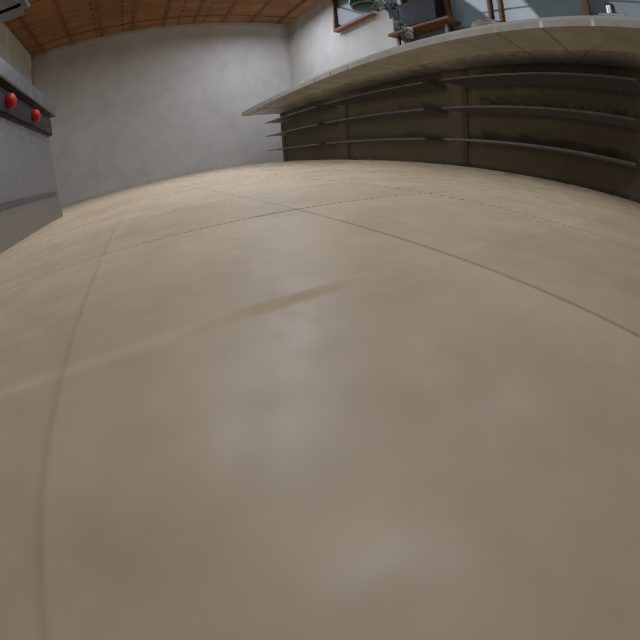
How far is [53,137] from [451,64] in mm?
6388

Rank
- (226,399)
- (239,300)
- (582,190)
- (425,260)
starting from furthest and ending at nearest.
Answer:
(582,190) > (425,260) > (239,300) > (226,399)

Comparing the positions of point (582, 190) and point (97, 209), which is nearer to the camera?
point (582, 190)

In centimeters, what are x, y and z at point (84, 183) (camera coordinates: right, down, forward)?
(-437.7, -253.7, 472.6)

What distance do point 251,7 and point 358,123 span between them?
12.720ft

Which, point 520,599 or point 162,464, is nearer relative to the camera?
point 520,599

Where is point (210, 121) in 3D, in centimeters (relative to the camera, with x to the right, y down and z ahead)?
(-214.9, -389.5, 547.3)

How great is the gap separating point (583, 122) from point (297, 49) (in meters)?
6.09

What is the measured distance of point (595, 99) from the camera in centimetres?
128.4

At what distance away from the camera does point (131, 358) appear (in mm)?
211

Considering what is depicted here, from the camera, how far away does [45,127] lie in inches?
59.51

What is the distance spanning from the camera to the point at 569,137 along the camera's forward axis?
158.4 cm

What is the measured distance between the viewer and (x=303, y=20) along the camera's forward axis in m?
4.67

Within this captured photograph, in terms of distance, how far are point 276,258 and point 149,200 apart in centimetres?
143.2

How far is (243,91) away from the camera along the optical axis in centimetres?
549.5

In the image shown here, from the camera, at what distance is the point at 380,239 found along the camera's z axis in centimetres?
42.5

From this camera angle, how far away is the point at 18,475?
4.43 inches

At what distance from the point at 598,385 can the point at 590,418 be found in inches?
1.35

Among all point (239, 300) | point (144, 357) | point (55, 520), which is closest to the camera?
point (55, 520)

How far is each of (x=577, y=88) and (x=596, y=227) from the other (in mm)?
1941

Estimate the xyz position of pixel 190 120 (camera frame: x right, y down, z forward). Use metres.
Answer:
(-2.498, -3.848, 5.273)

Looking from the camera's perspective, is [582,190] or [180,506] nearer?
[180,506]

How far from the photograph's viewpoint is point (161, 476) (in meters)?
0.13
